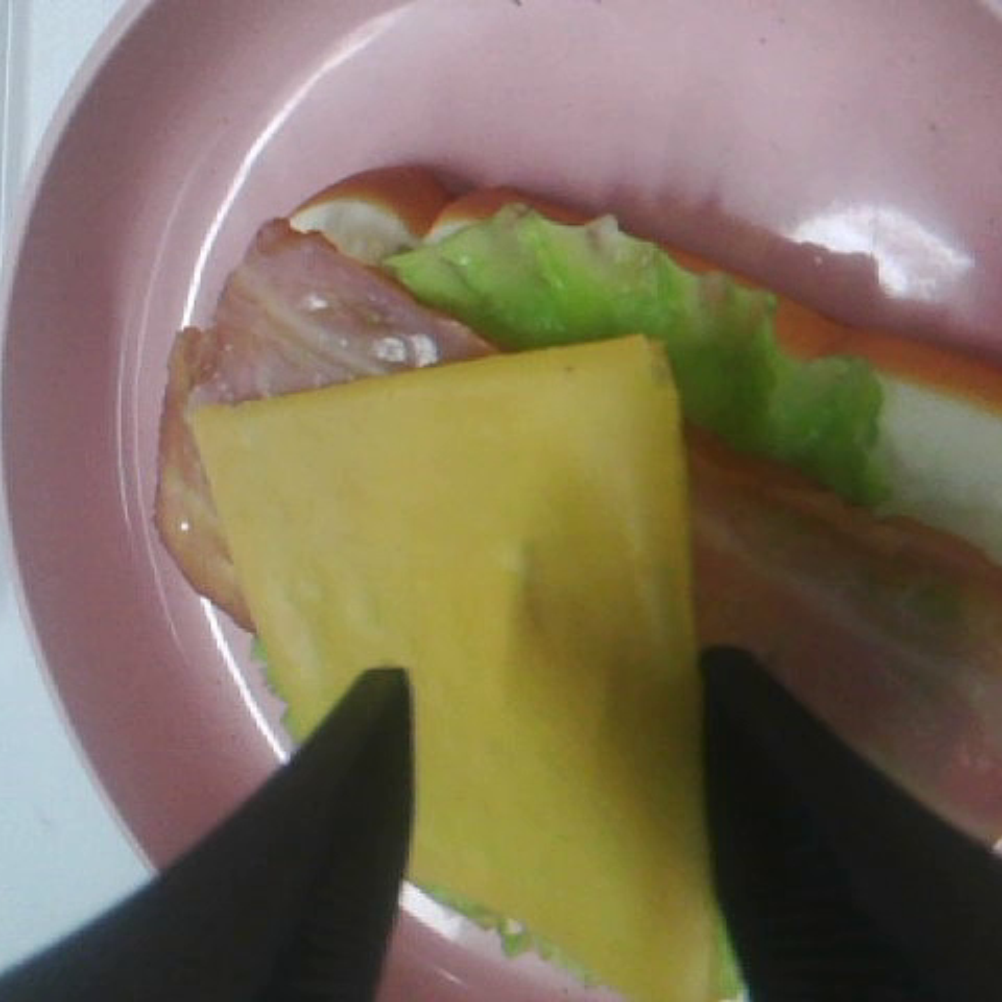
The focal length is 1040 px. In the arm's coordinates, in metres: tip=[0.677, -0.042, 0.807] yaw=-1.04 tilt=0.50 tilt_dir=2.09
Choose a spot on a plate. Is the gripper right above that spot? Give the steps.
Plate: pixel (925, 168)
Where the gripper would land: (555, 713)
Offset right in the image ≈ 0.025 m
Offset up in the image ≈ 0.061 m
Image right, in the arm's axes = (cos(yaw), sin(yaw)) = (cos(-1.04), sin(-1.04)) = (0.506, -0.862)
Image up, in the arm's axes = (-sin(yaw), cos(yaw)) = (0.862, 0.506)
Move = offset right * image right + offset up * image up = 0.025 * (0.506, -0.862) + 0.061 * (0.862, 0.506) = (0.065, 0.009) m
New position = tip + move = (0.677, -0.042) + (0.065, 0.009) = (0.742, -0.033) m
Length of the move = sqrt(0.065^2 + 0.009^2) = 0.066 m
Lined up (within 0.02 m)? 0.066 >= 0.02, so no
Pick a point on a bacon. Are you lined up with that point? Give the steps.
Bacon: pixel (936, 658)
Where the gripper would land: (555, 713)
Offset right in the image ≈ 0.039 m
Offset up in the image ≈ 0.006 m
Image right, in the arm's axes = (cos(yaw), sin(yaw)) = (cos(-1.04), sin(-1.04)) = (0.506, -0.862)
Image up, in the arm's axes = (-sin(yaw), cos(yaw)) = (0.862, 0.506)
Move = offset right * image right + offset up * image up = 0.039 * (0.506, -0.862) + 0.006 * (0.862, 0.506) = (0.025, -0.031) m
New position = tip + move = (0.677, -0.042) + (0.025, -0.031) = (0.702, -0.073) m
Length of the move = sqrt(0.025^2 + (-0.031)^2) = 0.040 m
Lined up (within 0.02 m)? 0.040 >= 0.02, so no
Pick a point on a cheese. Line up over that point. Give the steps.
Cheese: pixel (472, 522)
Where the gripper would land: (555, 713)
Offset right in the image ≈ -0.015 m
Offset up in the image ≈ 0.019 m
Image right, in the arm's axes = (cos(yaw), sin(yaw)) = (cos(-1.04), sin(-1.04)) = (0.506, -0.862)
Image up, in the arm's axes = (-sin(yaw), cos(yaw)) = (0.862, 0.506)
Move = offset right * image right + offset up * image up = -0.015 * (0.506, -0.862) + 0.019 * (0.862, 0.506) = (0.009, 0.023) m
New position = tip + move = (0.677, -0.042) + (0.009, 0.023) = (0.686, -0.019) m
Length of the move = sqrt(0.009^2 + 0.023^2) = 0.025 m
Lined up to begin with (within 0.02 m)? 0.025 >= 0.02, so no
